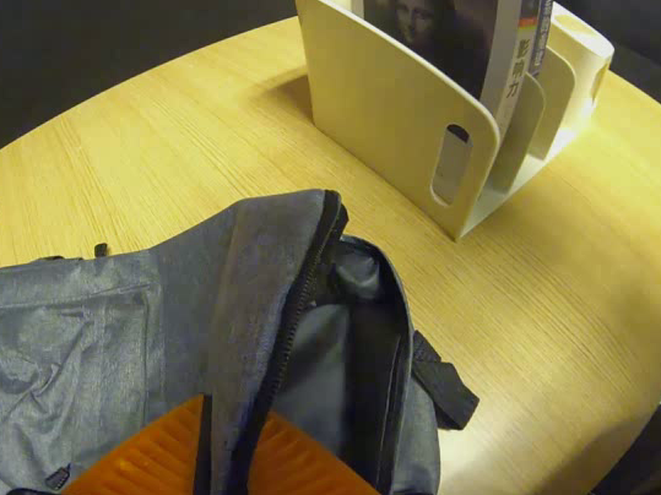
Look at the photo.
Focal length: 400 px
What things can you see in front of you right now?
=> I can see a dark grey bag with a zip, a cream-coloured rack holding books, a round-edged wooden table and orange gripper fingers.
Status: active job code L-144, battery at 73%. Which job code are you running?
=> The active job code is L-144.
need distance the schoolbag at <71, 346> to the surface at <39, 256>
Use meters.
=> The surface at <39, 256> lies at a distance from the schoolbag at <71, 346> of about 0.135m.
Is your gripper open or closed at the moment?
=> It looks mostly closed, with the orange fingers on either side of part of the fabric.
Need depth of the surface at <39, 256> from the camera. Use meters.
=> Measured from the camera, the surface at <39, 256> is 0.289m away.
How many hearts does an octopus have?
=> Three hearts
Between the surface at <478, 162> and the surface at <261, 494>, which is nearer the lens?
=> Between the surface at <478, 162> and the surface at <261, 494>, the nearer to the camera turns out to be the surface at <261, 494>.
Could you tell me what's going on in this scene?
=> A dark grey bag lies unzipped on a light wooden table with a curved edge, and orange gripper fingers are at its opening. Behind it stands a cream-coloured rack with a few books, one of which shows a Mona Lisa-like face on its cover.
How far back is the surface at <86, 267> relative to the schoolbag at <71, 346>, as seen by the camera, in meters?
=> The difference in camera distance, the surface at <86, 267> minus the schoolbag at <71, 346>, is 0.040m.
